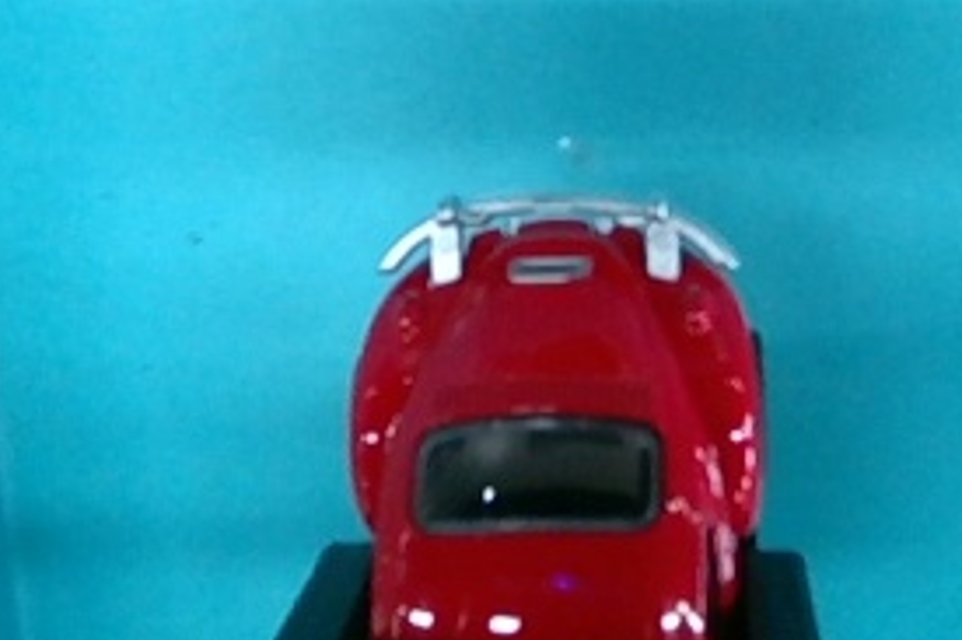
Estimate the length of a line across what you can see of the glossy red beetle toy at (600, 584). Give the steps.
True size ≈ 3.7 cm
Endpoints: (376, 584), (736, 584)
Size in the image = 736 - 376 = 360 px
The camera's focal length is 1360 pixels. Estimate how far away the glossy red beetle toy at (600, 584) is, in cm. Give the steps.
Distance = focal length · true size / size in the image = 1360 · 3.7 / 360 = 14.0 cm
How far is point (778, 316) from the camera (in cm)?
26.2
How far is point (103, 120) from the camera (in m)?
0.245
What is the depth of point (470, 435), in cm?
14.1
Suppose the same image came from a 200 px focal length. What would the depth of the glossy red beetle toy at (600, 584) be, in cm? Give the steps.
Distance = focal length · true size / size in the image = 200 · 3.7 / 360 = 2.1 cm
